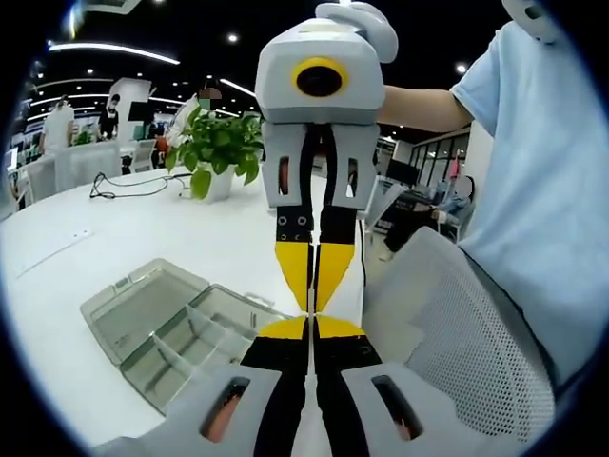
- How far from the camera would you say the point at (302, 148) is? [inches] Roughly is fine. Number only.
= 5
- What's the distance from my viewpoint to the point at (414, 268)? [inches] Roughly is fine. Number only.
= 11
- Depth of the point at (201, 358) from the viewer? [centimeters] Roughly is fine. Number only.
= 16
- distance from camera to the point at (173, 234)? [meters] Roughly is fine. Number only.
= 0.36
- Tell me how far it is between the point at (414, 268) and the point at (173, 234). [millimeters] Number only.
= 470
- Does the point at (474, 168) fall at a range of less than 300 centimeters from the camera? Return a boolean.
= True
